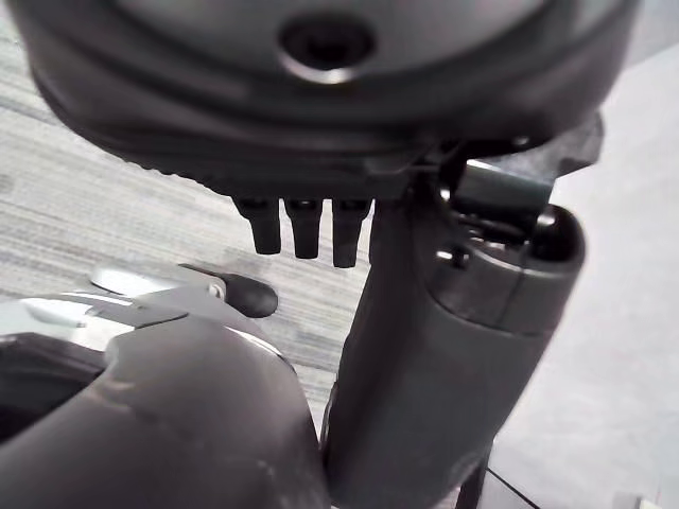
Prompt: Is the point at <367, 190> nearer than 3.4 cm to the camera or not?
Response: no

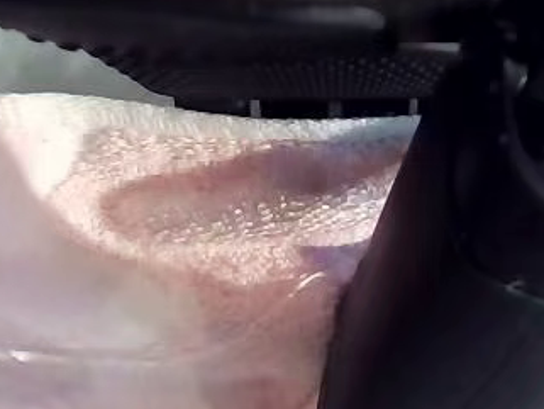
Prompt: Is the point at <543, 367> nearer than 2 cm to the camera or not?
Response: no

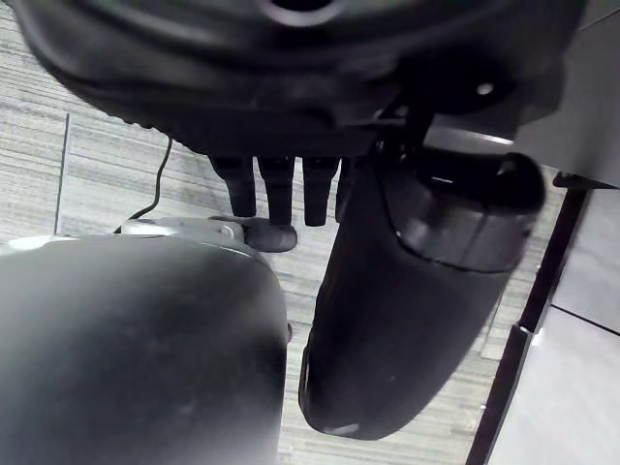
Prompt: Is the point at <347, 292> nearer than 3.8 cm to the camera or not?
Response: no

